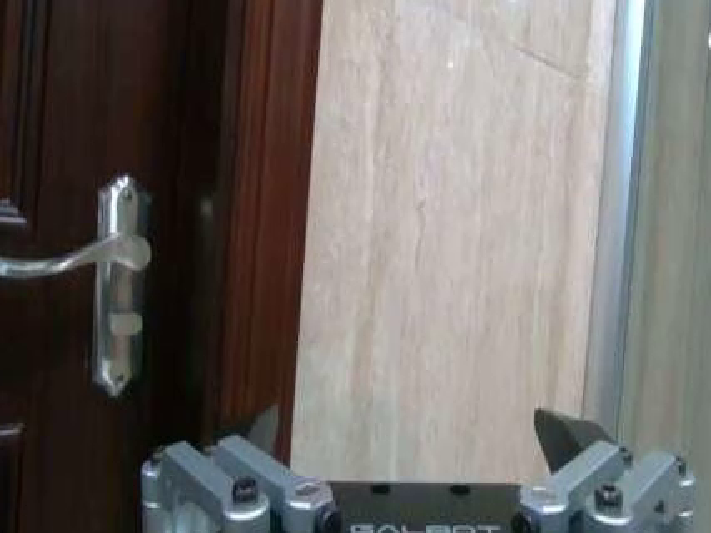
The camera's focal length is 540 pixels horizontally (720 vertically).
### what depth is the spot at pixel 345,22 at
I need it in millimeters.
501 millimeters

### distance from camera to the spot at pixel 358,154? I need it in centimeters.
51.9 centimeters

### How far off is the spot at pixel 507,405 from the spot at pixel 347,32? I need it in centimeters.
39.6 centimeters

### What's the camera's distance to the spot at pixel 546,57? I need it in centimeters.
67.5 centimeters

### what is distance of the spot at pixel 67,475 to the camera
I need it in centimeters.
48.8 centimeters

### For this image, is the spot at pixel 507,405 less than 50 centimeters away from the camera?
no

